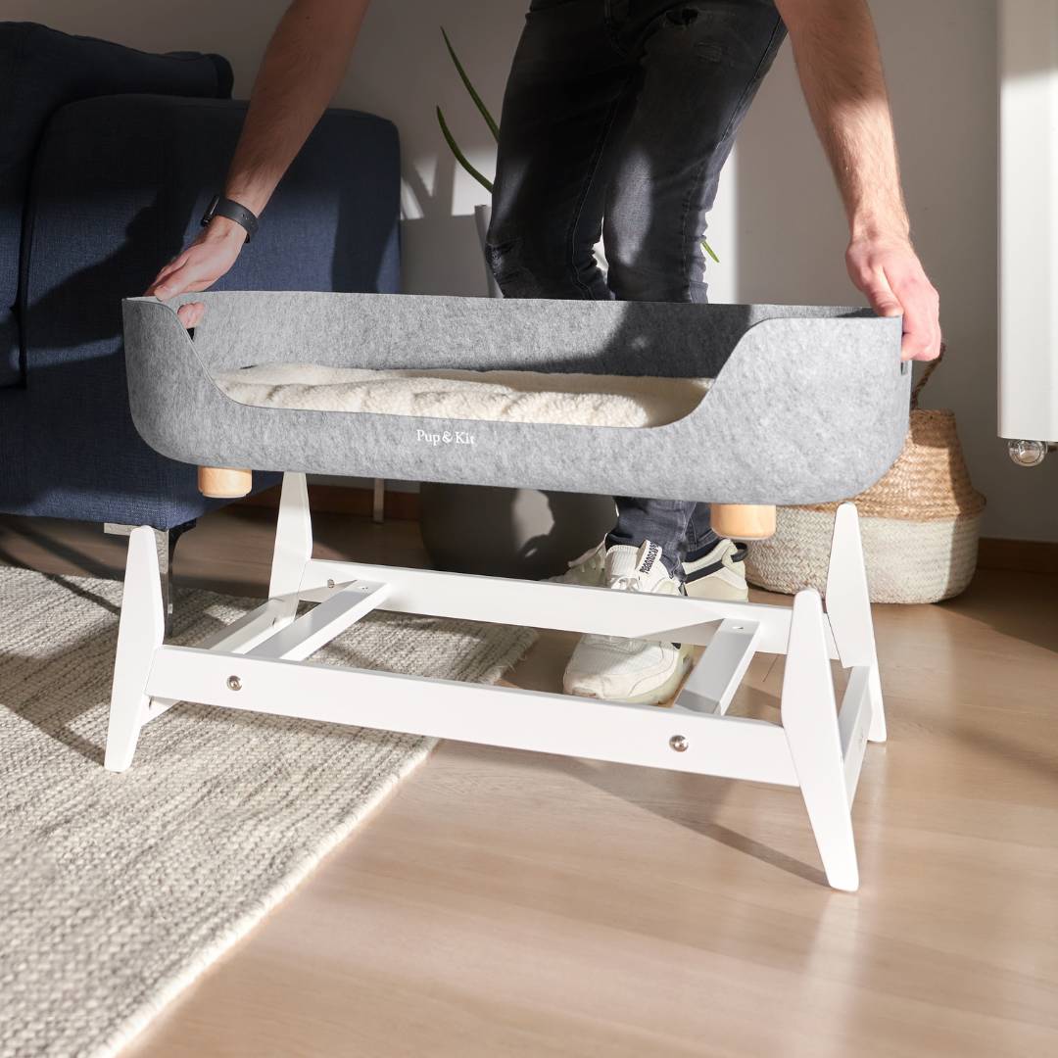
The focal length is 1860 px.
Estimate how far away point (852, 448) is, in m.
1.64
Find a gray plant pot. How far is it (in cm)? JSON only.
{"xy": [507, 513], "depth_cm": 252.8}
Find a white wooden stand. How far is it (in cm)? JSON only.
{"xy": [513, 712], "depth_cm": 172.4}
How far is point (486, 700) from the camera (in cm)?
172.9
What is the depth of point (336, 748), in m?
1.94
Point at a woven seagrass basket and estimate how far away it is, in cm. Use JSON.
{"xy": [889, 524], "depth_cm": 247.8}
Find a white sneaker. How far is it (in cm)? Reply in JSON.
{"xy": [630, 655], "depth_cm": 208.8}
